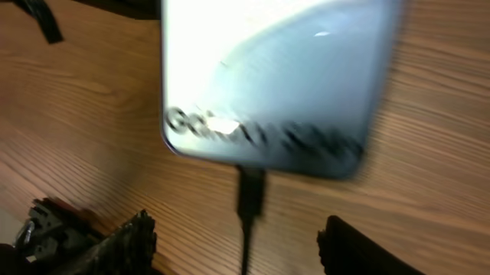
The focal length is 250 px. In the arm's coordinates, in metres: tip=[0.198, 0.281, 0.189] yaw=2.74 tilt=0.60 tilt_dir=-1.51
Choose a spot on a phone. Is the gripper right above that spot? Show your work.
Phone: at (276, 63)
Where the gripper would land: (294, 184)
Error right in the picture ≈ 0.016 m, ignoring height (the point only appears left of the landing spot because of the viewpoint)
Error up in the picture ≈ 0.056 m
Picture right, in the arm's axes = (cos(yaw), sin(yaw)) = (cos(2.74), sin(2.74)) = (-0.920, 0.391)
Picture up, in the arm's axes = (-sin(yaw), cos(yaw)) = (-0.391, -0.920)
Move = error right * picture right + error up * picture up = 0.016 * (-0.920, 0.391) + 0.056 * (-0.391, -0.920) = (-0.037, -0.045) m
Goal = tip + move = (0.198, 0.281) + (-0.037, -0.045) = (0.161, 0.236) m
Length of the move = sqrt((-0.037)^2 + (-0.045)^2) = 0.058 m
Lined up (within 0.02 m)? 0.058 >= 0.02, so no
